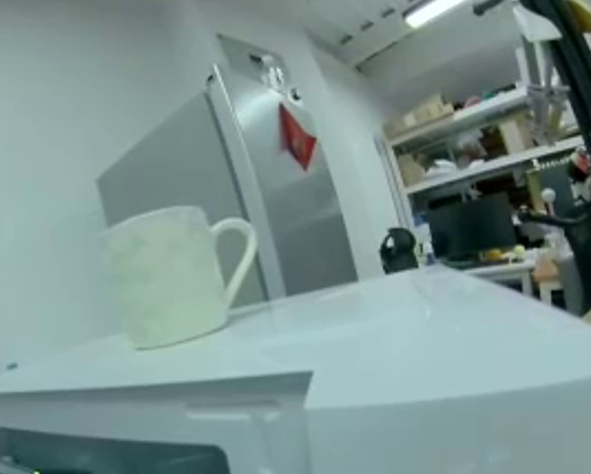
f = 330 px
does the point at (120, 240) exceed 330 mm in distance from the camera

No.

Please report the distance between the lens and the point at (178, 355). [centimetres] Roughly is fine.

Roughly 17 cm.

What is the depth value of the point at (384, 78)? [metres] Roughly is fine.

Roughly 3.59 m.

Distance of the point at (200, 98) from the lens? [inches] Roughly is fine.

30 in.

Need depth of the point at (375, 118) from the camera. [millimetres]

The camera is 3469 mm from the point at (375, 118).

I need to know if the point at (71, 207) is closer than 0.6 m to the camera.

No.

